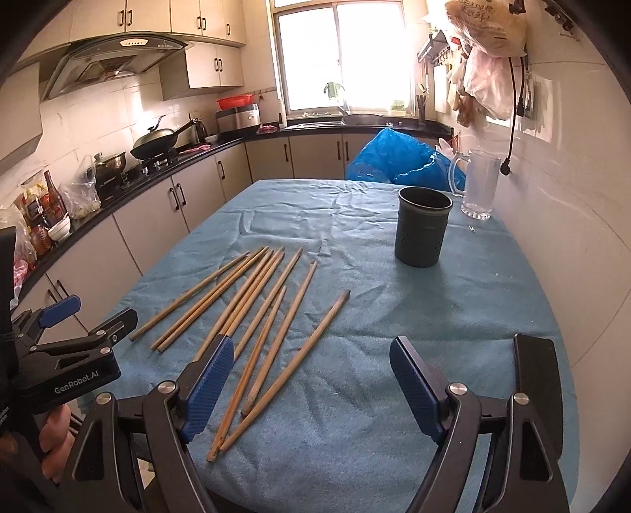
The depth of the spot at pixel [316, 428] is 18.3 cm.
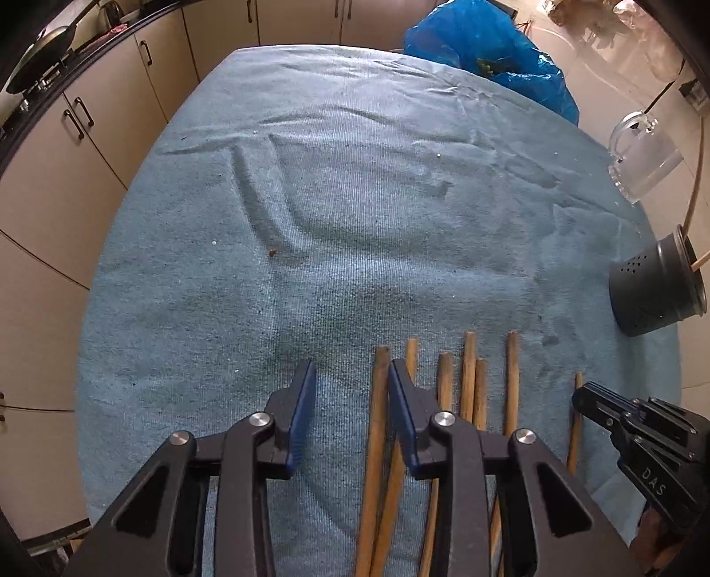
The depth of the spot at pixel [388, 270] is 15.0 cm.
